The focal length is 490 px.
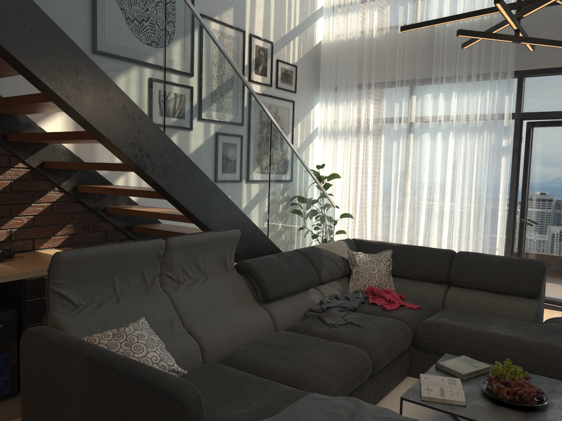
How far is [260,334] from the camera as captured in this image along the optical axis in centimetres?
296

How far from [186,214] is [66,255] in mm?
977

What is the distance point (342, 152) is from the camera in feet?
20.1

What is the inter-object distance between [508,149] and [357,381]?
3519 millimetres

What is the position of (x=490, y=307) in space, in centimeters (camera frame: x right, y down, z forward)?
(154, 72, 357)

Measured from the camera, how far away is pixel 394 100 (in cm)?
583

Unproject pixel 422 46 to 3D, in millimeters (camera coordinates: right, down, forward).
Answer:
(1615, -1879, 5563)

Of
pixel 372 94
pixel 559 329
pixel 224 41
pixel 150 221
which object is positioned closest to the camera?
pixel 559 329

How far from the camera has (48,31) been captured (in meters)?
2.21

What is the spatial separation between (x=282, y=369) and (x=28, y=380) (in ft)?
3.73

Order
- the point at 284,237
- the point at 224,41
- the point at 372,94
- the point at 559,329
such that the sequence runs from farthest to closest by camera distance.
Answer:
1. the point at 372,94
2. the point at 224,41
3. the point at 284,237
4. the point at 559,329

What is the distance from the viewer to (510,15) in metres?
2.00

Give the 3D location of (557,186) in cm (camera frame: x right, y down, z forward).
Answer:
(294, -25, 518)

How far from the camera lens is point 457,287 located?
150 inches

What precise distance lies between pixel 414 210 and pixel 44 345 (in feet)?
14.5

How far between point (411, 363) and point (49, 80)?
8.98ft

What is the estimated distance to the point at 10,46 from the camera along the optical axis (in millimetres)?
2082

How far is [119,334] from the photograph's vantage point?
220 centimetres

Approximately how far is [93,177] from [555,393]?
333 cm

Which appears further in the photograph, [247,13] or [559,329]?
[247,13]

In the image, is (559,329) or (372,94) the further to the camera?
(372,94)

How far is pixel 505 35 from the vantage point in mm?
2164
